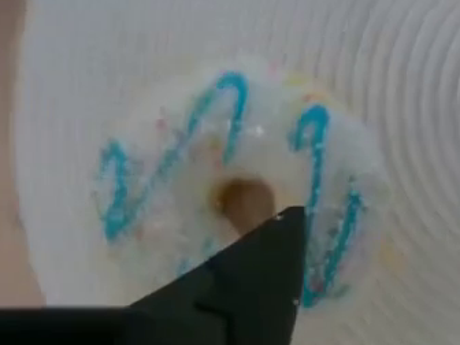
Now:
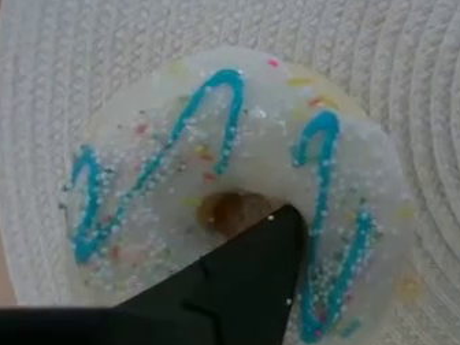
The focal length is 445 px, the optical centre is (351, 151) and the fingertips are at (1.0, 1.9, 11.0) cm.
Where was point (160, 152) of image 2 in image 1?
[178, 143]
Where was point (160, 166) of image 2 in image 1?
[178, 155]
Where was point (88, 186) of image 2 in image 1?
[116, 175]
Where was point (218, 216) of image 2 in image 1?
[226, 200]
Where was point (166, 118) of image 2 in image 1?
[181, 113]
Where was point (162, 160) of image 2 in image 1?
[179, 150]
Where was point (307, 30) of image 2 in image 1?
[298, 39]
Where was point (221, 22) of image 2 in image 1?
[224, 29]
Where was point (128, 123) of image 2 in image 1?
[149, 118]
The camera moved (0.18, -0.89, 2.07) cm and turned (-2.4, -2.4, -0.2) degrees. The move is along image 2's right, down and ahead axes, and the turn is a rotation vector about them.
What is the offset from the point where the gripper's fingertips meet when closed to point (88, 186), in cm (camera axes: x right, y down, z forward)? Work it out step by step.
In image 1: (116, 175)
Lens distortion: small
Corrected for the turn = (116, 175) rotated by (2.4, 2.4, 0.2) degrees = (140, 155)
Shift in x = 140 - 88 = 52 px
Pixels from centre = 140 - 351 = -211 px
Depth = (focal length * move right - pixels from centre * move ahead) / shift = (445 * 0.18 - (-211) * 2.07) / 52 = (80.1 - (-436.77)) / 52 = 516.87 / 52 = 9.9 cm
Right of the camera = (x - centre x) * depth / focal length = (88 - 351) * 9.9 / 445 = -5.9 cm
Down from the camera = (y - centre y) * depth / focal length = (186 - 151) * 9.9 / 445 = 0.8 cm
Offset = (right, down, depth) - fingertips = (-5.9, 0.8, 9.9) - (1.0, 1.9, 11.0) = (-6.9, -1.1, -1.1) cm
Between the fingers? no
